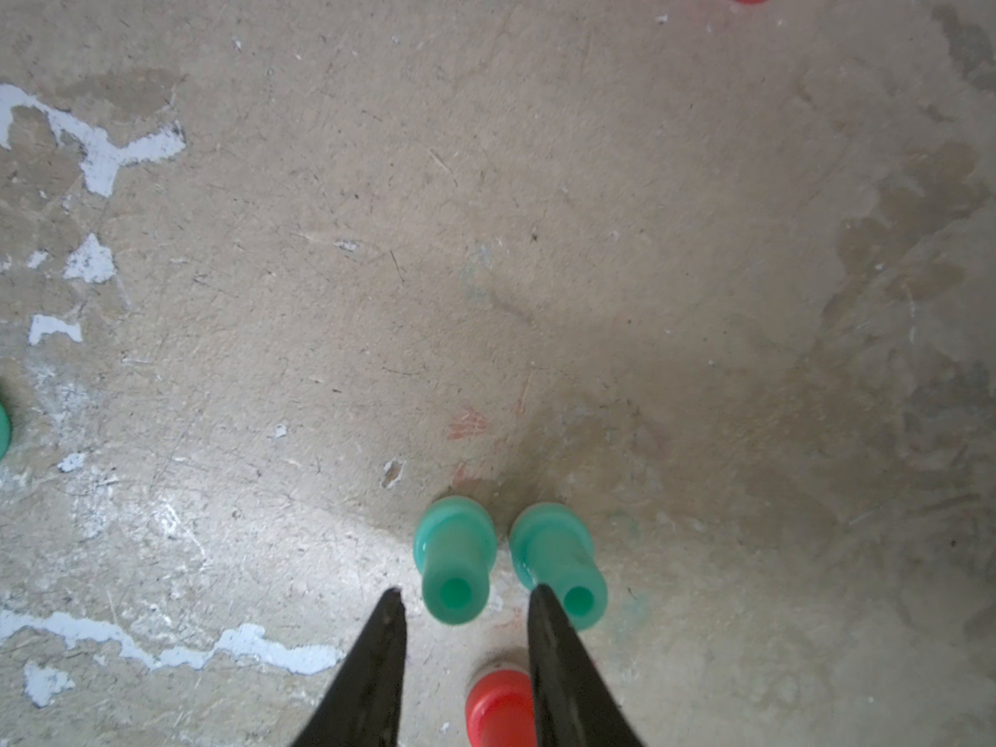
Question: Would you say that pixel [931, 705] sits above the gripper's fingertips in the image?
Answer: no

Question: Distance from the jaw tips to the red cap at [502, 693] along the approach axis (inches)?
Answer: 0.6 in

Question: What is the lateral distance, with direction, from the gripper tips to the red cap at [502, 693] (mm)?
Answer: right by 11 mm

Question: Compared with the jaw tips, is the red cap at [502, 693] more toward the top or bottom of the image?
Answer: bottom

